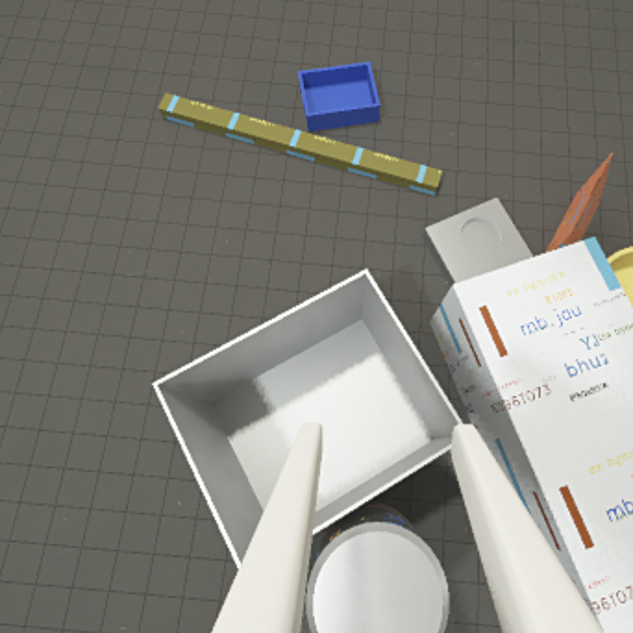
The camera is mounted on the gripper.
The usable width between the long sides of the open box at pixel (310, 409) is 11 centimeters.
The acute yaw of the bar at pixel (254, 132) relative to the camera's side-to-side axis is 19°.
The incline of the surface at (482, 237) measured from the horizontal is 0°.
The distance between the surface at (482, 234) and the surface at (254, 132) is 23 centimeters.
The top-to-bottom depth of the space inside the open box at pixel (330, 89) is 2 centimeters.
